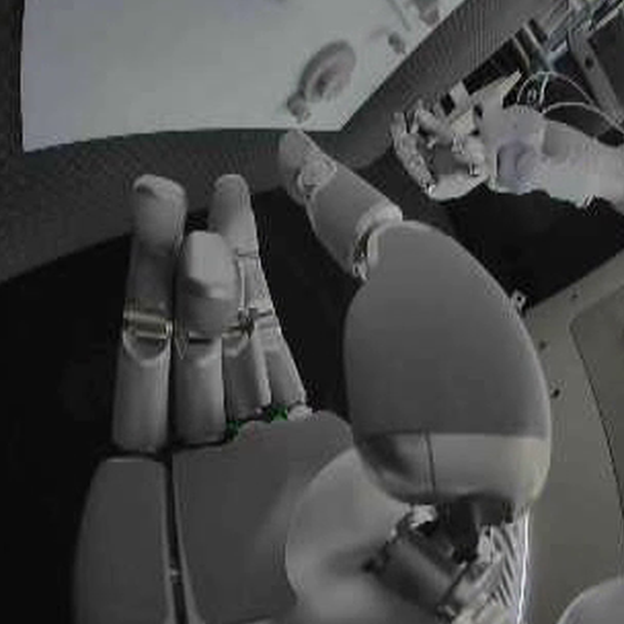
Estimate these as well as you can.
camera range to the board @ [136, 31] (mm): 92
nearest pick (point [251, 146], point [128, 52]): point [128, 52]
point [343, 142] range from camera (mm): 444
